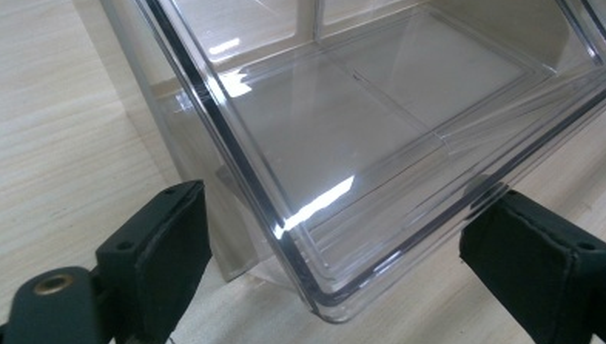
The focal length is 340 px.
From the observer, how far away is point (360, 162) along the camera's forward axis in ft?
0.591

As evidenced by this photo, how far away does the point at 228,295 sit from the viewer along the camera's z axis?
136mm

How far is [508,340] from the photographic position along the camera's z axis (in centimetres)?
13.2

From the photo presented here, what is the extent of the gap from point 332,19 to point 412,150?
139 mm

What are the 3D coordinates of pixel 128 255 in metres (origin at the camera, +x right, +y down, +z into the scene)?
(-0.032, 0.015, 0.061)

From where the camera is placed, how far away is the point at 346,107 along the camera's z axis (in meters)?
0.206

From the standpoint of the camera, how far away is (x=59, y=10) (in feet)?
0.845

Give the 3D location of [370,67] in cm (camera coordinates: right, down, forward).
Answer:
(4.7, -7.2, 23.2)

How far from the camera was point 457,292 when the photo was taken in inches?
5.61

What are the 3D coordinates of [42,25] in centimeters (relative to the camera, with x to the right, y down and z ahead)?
(-19.0, -10.7, 24.3)

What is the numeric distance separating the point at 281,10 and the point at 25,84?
18.2cm

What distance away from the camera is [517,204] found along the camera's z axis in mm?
81

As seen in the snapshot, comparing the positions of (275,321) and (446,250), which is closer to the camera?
(275,321)

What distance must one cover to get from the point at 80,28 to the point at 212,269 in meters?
0.218

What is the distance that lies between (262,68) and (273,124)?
53mm

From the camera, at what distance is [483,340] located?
0.431 feet

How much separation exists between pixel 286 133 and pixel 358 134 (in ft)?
0.136

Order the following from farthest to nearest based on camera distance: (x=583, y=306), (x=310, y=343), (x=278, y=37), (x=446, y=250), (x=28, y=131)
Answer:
(x=278, y=37) > (x=28, y=131) > (x=446, y=250) > (x=310, y=343) > (x=583, y=306)

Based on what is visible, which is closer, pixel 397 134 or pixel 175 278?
pixel 175 278

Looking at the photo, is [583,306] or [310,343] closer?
[583,306]

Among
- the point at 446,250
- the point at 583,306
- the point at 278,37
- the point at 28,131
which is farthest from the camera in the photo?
the point at 278,37

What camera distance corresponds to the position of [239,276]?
141mm
